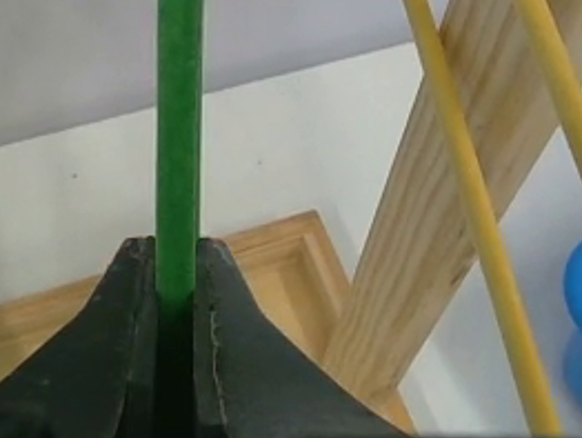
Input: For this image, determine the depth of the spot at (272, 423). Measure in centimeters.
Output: 7.7 cm
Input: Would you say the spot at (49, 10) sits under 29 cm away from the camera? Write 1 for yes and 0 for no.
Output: 0
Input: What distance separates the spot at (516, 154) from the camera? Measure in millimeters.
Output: 277 mm
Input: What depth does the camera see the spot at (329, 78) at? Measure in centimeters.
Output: 72.3 cm
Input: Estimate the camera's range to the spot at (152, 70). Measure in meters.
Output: 0.670 m
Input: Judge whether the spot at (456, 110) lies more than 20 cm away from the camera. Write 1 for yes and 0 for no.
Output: 1
